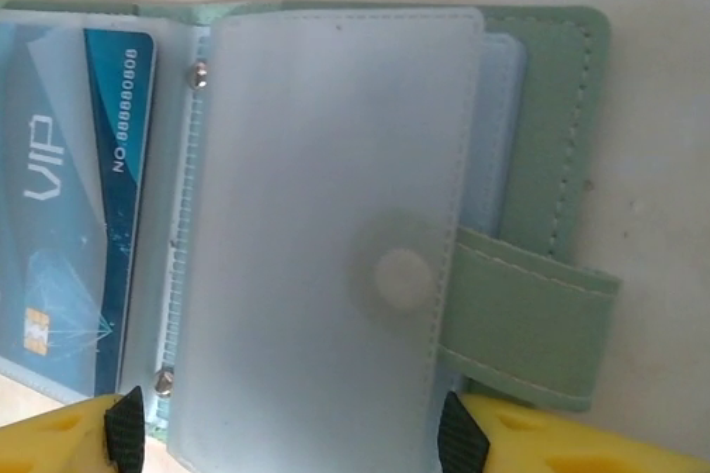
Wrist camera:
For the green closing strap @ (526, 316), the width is 2.4 centimetres.
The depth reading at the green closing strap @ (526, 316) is 8.3 centimetres.
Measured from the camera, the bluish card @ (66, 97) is 12.7 centimetres away.
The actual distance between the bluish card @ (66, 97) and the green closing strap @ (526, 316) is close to 10.6 centimetres.
